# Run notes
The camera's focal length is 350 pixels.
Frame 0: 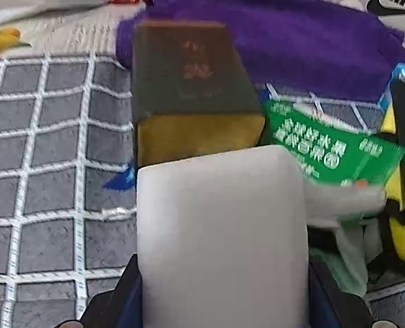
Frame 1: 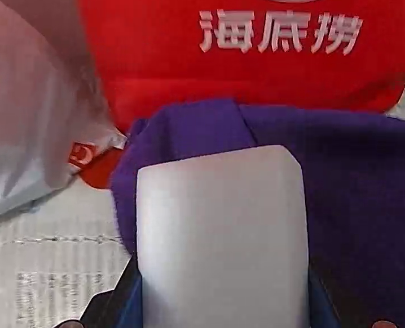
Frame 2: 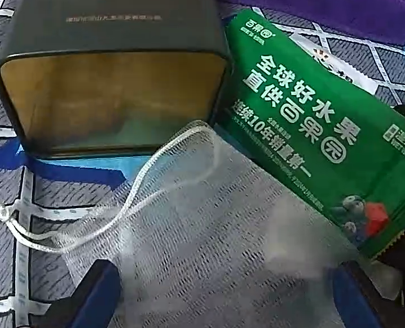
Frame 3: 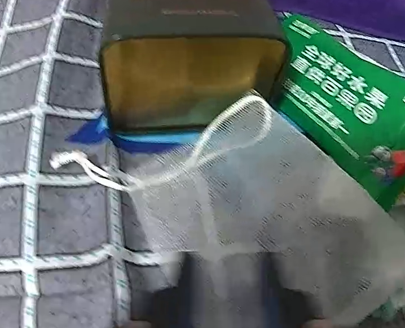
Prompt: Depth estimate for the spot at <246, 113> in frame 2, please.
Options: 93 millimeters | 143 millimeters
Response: 143 millimeters

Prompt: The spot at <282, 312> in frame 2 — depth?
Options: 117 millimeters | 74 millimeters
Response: 117 millimeters

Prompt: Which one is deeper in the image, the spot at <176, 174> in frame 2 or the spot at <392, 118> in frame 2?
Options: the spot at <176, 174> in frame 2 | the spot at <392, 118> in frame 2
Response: the spot at <176, 174> in frame 2

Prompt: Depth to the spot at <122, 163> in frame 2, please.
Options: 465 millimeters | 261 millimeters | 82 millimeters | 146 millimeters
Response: 146 millimeters

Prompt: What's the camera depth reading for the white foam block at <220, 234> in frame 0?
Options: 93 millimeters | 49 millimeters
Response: 93 millimeters

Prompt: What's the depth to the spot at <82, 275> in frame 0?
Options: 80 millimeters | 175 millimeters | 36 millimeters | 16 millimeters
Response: 175 millimeters

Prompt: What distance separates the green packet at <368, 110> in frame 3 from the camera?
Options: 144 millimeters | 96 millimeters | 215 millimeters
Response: 144 millimeters

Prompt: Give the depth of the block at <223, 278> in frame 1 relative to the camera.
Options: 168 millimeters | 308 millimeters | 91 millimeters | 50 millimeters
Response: 91 millimeters

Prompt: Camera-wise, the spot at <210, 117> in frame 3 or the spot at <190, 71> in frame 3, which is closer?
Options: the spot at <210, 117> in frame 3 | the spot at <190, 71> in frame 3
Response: the spot at <190, 71> in frame 3

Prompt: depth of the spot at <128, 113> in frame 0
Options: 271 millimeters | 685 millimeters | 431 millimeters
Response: 271 millimeters

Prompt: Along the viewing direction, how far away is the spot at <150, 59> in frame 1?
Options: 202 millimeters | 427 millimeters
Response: 202 millimeters

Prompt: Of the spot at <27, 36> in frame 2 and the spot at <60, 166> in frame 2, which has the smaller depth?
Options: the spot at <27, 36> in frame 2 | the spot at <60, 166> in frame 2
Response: the spot at <27, 36> in frame 2

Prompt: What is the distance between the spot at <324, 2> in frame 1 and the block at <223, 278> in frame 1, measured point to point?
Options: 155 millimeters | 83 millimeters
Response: 155 millimeters

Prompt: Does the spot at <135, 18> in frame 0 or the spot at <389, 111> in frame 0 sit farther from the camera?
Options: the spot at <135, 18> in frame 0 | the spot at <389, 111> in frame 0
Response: the spot at <135, 18> in frame 0

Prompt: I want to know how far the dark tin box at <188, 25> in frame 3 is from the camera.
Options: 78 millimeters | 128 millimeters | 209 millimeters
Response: 128 millimeters

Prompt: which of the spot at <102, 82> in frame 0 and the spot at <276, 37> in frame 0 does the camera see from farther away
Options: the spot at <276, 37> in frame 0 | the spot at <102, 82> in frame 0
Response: the spot at <276, 37> in frame 0

